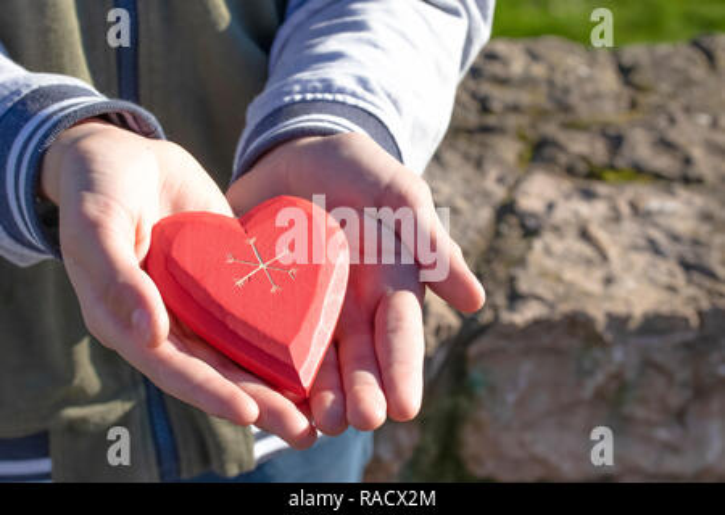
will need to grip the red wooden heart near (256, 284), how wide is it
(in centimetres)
10.2cm

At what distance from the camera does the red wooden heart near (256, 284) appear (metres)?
0.694m

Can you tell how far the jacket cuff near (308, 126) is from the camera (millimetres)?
708mm

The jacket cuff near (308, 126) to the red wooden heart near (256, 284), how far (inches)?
3.3in

